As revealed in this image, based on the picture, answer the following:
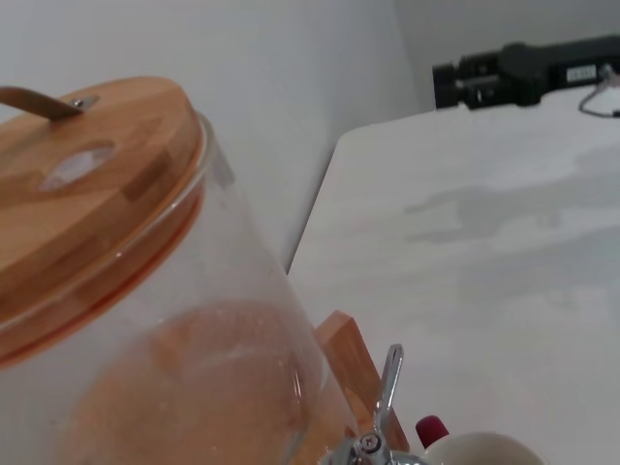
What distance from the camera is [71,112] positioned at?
22.7 centimetres

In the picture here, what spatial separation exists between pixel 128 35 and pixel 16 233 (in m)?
0.305

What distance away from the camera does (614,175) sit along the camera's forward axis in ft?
1.685

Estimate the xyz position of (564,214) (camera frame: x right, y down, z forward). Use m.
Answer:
(0.219, -0.018, 0.501)

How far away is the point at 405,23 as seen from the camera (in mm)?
1136

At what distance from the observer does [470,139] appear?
656mm

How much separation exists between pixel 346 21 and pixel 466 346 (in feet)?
2.020

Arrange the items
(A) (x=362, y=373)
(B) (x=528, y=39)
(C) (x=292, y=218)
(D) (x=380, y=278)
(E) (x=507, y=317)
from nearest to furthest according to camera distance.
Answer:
(A) (x=362, y=373), (E) (x=507, y=317), (D) (x=380, y=278), (C) (x=292, y=218), (B) (x=528, y=39)

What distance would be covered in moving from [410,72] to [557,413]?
947 millimetres

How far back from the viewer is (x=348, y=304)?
520 millimetres

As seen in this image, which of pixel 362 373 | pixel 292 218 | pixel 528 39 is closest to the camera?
pixel 362 373

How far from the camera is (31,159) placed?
0.207 metres

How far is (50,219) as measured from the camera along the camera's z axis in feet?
0.552

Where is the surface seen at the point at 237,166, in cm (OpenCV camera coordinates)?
(-6.3, -6.7, 56.8)

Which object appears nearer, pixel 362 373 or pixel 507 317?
pixel 362 373

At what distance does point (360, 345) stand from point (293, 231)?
1.082ft

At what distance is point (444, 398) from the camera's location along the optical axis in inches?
16.04

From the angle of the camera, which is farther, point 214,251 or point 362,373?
point 214,251

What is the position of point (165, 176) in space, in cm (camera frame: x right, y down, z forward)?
(-4.2, -1.8, 17.9)

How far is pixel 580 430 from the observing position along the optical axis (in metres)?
0.356

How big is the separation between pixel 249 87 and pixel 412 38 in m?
0.647

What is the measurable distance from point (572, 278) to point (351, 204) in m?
0.255

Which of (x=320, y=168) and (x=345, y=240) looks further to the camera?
(x=320, y=168)
